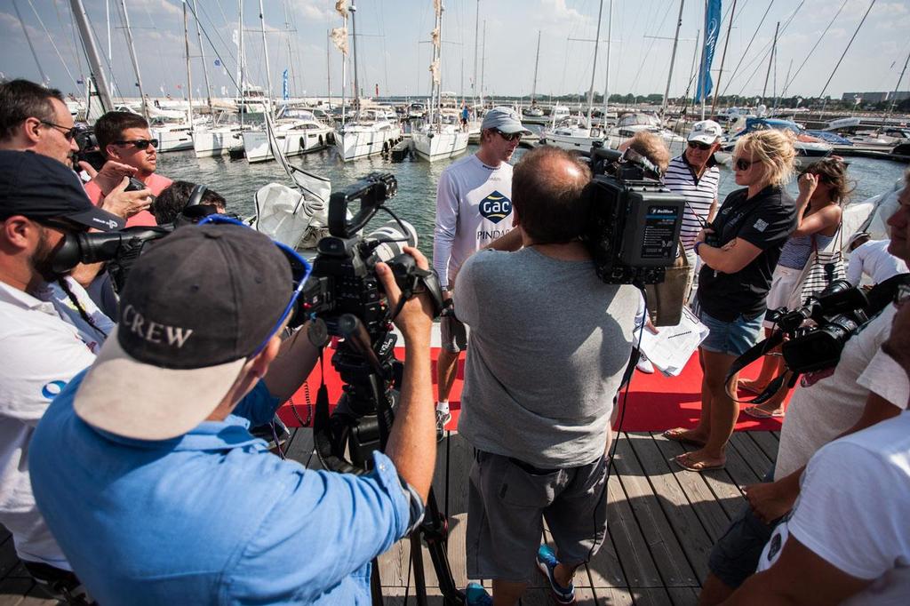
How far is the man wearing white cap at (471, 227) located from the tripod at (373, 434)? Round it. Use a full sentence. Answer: The distance from the man wearing white cap at (471, 227) to the tripod at (373, 434) is 175 centimetres.
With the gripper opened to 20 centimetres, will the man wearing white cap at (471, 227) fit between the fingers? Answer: nope
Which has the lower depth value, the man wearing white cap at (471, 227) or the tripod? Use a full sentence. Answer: Of the tripod and the man wearing white cap at (471, 227), the one nearer the lens is the tripod.
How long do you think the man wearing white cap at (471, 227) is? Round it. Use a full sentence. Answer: The estimated length of the man wearing white cap at (471, 227) is 190 centimetres.
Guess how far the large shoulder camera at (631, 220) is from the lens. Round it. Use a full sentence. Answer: From where the picture was taken, the large shoulder camera at (631, 220) is about 136 centimetres away.
